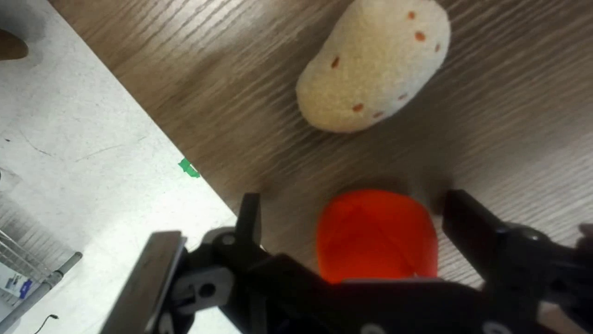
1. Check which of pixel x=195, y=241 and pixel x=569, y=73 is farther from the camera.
pixel x=195, y=241
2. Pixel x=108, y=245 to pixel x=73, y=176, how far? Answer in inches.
9.6 inches
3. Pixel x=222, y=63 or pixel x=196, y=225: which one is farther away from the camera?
pixel x=196, y=225
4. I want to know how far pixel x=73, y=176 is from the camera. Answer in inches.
39.7 inches
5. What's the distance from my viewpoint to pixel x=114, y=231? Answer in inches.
42.0 inches
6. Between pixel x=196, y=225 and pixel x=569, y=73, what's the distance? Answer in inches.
39.6 inches
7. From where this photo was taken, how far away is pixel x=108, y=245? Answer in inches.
42.9 inches
